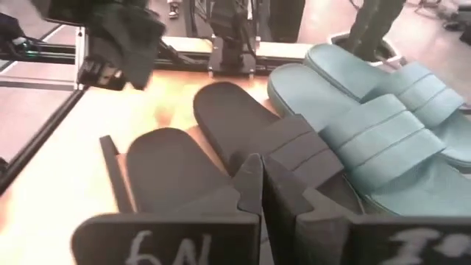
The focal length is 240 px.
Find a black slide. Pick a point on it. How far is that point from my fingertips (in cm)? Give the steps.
Where the fingertips would meet: pixel (258, 172), depth ≈ 10.9 cm
Black slide: pixel (244, 131), depth ≈ 25.7 cm
Forward = object depth - fingertip depth = 25.7 - 10.9 = 14.8 cm
Right of the fingertips ≈ 0.0 cm
Down from the fingertips ≈ -1.8 cm
Straight-line distance = sqrt(forward^2 + right^2 + down^2) = sqrt(14.8^2 + 0.0^2 + (-1.8)^2) = 14.9 cm
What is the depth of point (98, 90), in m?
0.586
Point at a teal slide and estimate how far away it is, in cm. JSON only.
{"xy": [383, 143], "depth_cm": 21.6}
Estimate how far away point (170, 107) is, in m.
0.548
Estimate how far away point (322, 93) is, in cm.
30.6
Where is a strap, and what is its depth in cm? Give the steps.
Pixel: (385, 107)
Opposite edges: (355, 108), (366, 128)
Span in the image = sqrt((366 - 355)^2 + (128 - 108)^2) = 23 px
True span ≈ 2.3 cm
Depth = focal length * true span / span in the image = 240 * 2.3 / 23 = 24.0 cm
